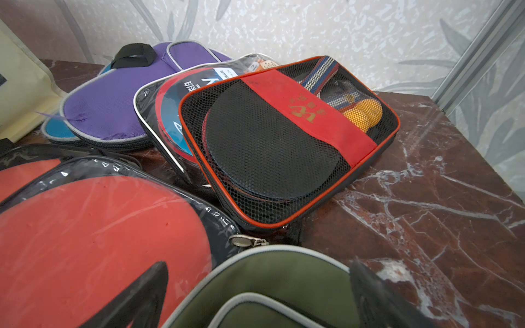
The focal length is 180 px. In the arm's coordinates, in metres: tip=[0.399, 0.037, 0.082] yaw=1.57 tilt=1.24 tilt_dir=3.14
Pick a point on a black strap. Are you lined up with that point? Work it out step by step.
Black strap: pixel (135, 55)
Spot straight below the gripper: (256, 289)
Offset right in the image ~ -0.188 m
Offset up in the image ~ 0.274 m
Image right, in the arm's axes = (cos(yaw), sin(yaw)) = (cos(1.57), sin(1.57)) = (0.001, 1.000)
Image up, in the arm's axes = (-sin(yaw), cos(yaw)) = (-1.000, 0.001)
Move = offset right * image right + offset up * image up = -0.188 * (0.001, 1.000) + 0.274 * (-1.000, 0.001) = (-0.274, -0.188) m
Goal = tip + move = (0.399, 0.037) + (-0.274, -0.188) = (0.125, -0.151) m
Length of the move = sqrt((-0.274)**2 + (-0.188)**2) = 0.332 m
Lined up (within 0.02 m)? 0.332 >= 0.02, so no
